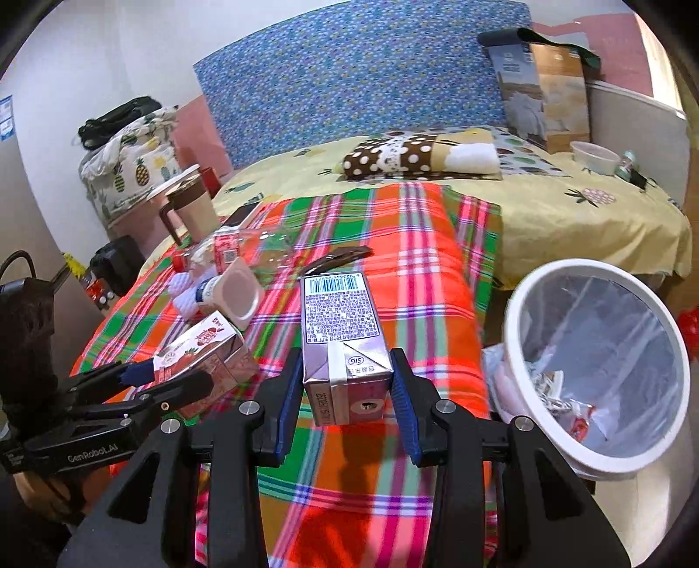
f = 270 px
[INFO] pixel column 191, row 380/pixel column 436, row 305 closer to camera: pixel column 191, row 380
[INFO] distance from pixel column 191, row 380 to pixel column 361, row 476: 121 mm
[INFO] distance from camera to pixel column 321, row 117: 1217 mm
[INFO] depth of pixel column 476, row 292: 397 mm
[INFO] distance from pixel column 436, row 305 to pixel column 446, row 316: 14 mm
